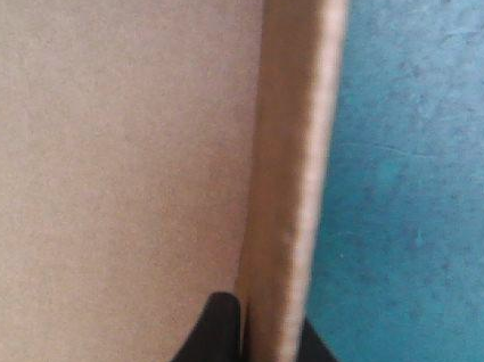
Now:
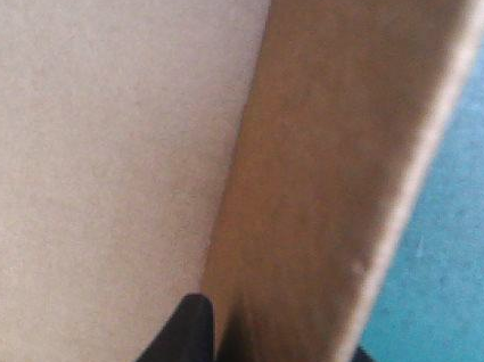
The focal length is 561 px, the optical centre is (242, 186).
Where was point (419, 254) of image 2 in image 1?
[419, 243]
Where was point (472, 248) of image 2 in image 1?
[469, 232]
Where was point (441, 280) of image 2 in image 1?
[442, 267]
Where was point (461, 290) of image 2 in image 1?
[464, 276]
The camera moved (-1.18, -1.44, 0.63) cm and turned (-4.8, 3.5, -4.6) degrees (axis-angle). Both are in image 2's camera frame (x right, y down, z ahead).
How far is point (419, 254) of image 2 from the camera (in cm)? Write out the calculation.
Same point in image 1: (419, 243)
Lens distortion: small
Corrected for the turn = (419, 243) rotated by (4.8, -3.5, 4.6) degrees = (378, 208)
Disparity in y = 208 − 254 = -46 px
Pixels from centre = 208 − 186 = 22 px
Depth = (focal length × move down − pixels from centre × move ahead) / disparity = (561 × (-1.44) − 22 × 0.63) / (-46) = (-807.84 − 13.86) / (-46) = -821.7 / (-46) = 17.9 cm
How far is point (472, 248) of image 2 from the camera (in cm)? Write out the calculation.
Same point in image 1: (469, 232)
Lens distortion: small
Corrected for the turn = (469, 232) rotated by (4.8, -3.5, 4.6) degrees = (427, 201)
Disparity in y = 201 − 248 = -47 px
Pixels from centre = 201 − 186 = 15 px
Depth = (focal length × move down − pixels from centre × move ahead) / disparity = (561 × (-1.44) − 15 × 0.63) / (-47) = (-807.84 − 9.45) / (-47) = -817.29 / (-47) = 17.4 cm
